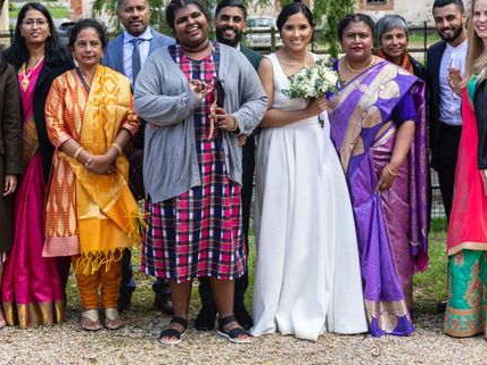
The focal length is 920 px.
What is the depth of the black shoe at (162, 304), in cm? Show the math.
Edge pixels: (165, 293), (165, 315)
Actual span parallel to the image plane ~ 13.8 cm
Span in the image = 315 - 293 = 22 px
Distance from the camera = focal length * actual span / span in the image = 920 * 13.8 / 22 = 577.1 cm
